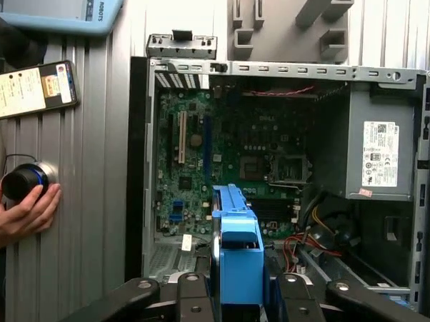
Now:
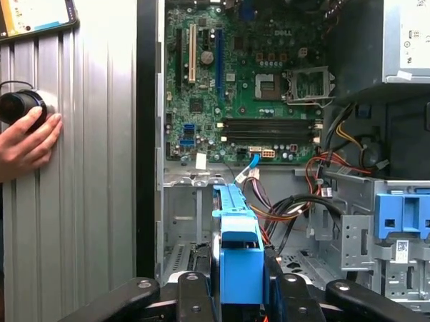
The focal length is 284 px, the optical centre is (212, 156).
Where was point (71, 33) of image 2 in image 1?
[72, 111]
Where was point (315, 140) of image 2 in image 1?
[293, 220]
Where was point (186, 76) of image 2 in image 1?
[176, 158]
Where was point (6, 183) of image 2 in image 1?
[9, 246]
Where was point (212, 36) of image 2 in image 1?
[201, 121]
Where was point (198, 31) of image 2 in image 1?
[188, 116]
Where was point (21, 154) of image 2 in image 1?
[24, 226]
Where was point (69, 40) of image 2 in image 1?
[70, 117]
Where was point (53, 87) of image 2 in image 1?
[54, 159]
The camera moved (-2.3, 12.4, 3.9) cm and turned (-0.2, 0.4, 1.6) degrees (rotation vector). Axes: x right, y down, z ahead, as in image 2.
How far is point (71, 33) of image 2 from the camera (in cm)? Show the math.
In image 1: (72, 111)
Lens distortion: small
With the camera's turn undone = (72, 111) rotated by (0.2, -0.4, -1.6) degrees = (68, 114)
Parallax in y = 114 - 33 = 81 px
Pixels from centre = 114 - 156 = -42 px
Depth = (focal length * move down - pixels from centre * move ahead) / parallax = (284 * 12.4 - (-42) * 3.9) / 81 = (3521.6 - (-163.8)) / 81 = 3685.4 / 81 = 45.5 cm
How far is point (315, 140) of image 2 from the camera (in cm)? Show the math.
In image 1: (293, 220)
Lens distortion: small
With the camera's turn undone = (293, 220) rotated by (0.2, -0.4, -1.6) degrees = (293, 217)
Parallax in y = 217 - 140 = 77 px
Pixels from centre = 217 - 156 = 61 px
Depth = (focal length * move down - pixels from centre * move ahead) / parallax = (284 * 12.4 - 61 * 3.9) / 77 = (3521.6 - 237.9) / 77 = 3283.7 / 77 = 42.6 cm
